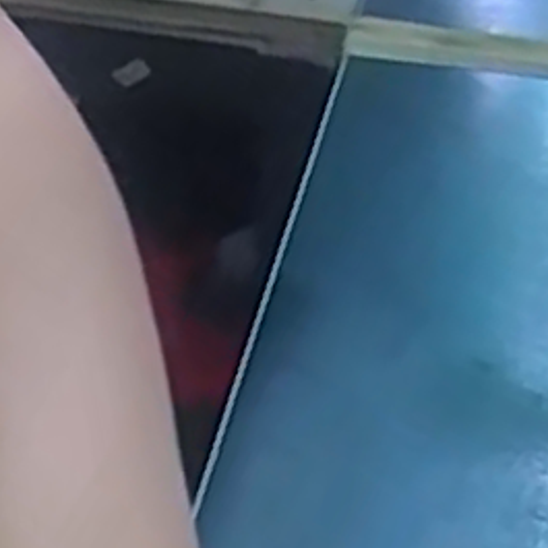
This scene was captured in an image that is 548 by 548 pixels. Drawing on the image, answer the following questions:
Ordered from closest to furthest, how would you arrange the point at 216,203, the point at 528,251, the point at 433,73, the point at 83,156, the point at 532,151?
the point at 83,156 → the point at 528,251 → the point at 532,151 → the point at 433,73 → the point at 216,203

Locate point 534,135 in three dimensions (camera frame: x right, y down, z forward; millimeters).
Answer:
(98, -52, 473)

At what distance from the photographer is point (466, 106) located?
49.3cm

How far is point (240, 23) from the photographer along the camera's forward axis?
0.595 meters

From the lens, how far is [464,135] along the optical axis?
18.48 inches

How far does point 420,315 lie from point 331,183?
77mm

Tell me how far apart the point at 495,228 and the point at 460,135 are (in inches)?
2.65

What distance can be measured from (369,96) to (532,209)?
0.096 meters

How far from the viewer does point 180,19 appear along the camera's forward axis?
1.987 feet

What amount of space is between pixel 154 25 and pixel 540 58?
190mm

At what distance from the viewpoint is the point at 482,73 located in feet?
1.702

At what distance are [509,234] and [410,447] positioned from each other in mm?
116

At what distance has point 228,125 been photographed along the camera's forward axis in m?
0.580

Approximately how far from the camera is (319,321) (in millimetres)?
365

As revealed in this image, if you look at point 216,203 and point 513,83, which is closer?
point 513,83

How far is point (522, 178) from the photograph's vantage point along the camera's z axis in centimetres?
44.3

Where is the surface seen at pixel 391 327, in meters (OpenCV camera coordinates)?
(0.034, 0.015, 0.364)

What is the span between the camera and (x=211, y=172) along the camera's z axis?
0.578 meters

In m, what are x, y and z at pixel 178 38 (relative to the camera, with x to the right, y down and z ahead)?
(-0.044, -0.110, 0.601)

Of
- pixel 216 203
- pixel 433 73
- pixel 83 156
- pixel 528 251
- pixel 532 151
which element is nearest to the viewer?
pixel 83 156

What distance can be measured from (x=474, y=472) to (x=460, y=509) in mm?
12

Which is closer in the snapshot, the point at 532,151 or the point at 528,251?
the point at 528,251
